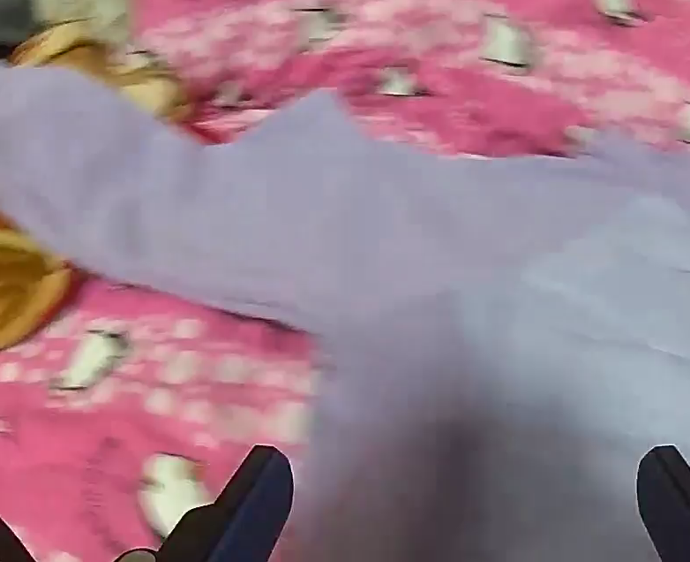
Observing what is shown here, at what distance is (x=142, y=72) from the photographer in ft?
1.403

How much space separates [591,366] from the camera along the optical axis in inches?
8.40

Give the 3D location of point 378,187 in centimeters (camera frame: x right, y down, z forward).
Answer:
(1.8, -5.1, 29.5)

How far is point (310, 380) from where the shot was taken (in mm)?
251

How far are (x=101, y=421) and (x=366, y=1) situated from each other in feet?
1.186

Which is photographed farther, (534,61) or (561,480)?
(534,61)

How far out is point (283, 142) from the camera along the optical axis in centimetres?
33.1

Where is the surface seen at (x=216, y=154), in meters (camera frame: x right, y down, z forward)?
(-0.091, -0.087, 0.366)

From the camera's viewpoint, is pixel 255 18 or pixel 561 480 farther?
pixel 255 18

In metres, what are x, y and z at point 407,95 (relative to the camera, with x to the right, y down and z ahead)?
(0.046, -0.150, 0.425)

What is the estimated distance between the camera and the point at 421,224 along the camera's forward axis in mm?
289

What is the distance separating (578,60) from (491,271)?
0.233 meters

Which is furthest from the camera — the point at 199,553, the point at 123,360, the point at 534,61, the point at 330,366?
the point at 534,61

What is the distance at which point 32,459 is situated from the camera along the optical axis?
21.5 cm

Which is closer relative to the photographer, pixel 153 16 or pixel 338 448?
pixel 338 448

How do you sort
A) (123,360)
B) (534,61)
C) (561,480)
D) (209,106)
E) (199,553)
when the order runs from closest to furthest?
(199,553) → (561,480) → (123,360) → (534,61) → (209,106)

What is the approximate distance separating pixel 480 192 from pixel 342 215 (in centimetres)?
10.2

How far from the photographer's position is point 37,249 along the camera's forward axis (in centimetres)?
29.7

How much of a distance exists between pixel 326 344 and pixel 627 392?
130 millimetres

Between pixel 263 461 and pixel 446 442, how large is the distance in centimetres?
11.2

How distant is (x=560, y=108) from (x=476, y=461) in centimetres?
31.3

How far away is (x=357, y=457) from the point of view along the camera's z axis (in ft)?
0.664

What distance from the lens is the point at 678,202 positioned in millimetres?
333
